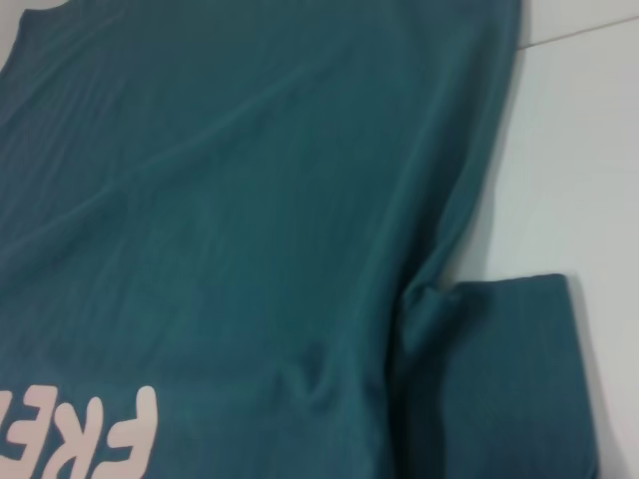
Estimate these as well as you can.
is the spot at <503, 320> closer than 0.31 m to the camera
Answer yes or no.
yes

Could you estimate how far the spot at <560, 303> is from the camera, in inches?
around 9.2 in

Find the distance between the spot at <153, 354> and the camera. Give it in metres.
around 0.322 m

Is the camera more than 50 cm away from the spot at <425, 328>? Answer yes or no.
no

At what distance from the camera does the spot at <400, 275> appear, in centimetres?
around 26.6 cm

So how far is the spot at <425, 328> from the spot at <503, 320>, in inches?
around 1.2 in

